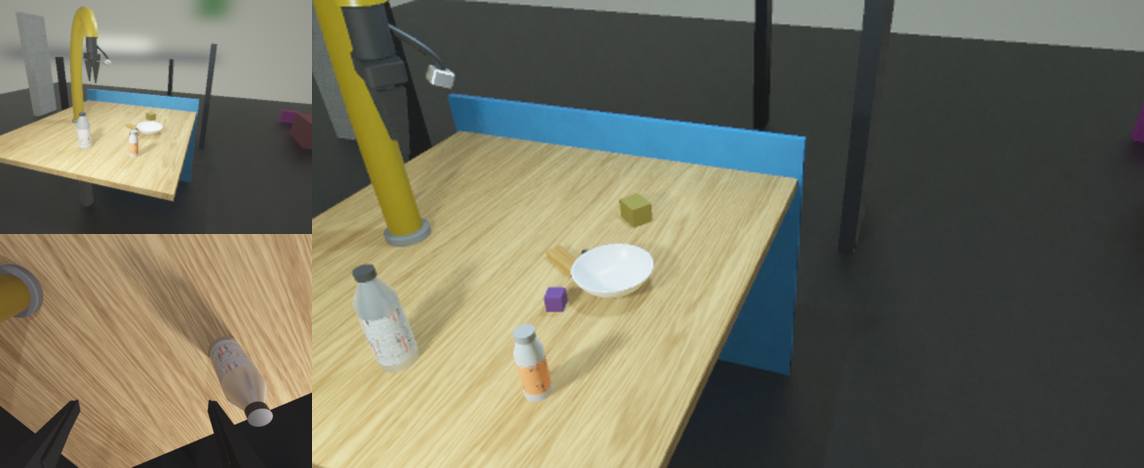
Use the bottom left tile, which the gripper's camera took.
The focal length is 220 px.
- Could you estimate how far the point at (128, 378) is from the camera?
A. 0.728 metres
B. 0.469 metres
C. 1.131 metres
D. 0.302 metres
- B.
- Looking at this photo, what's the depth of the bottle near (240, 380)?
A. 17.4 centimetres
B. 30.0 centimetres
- B.
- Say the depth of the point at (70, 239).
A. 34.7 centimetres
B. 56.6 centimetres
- A.
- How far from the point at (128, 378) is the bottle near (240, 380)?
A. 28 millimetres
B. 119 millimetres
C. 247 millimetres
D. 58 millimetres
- C.
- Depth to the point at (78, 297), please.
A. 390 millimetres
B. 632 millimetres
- A.
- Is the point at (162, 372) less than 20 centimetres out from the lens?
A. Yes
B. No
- B.
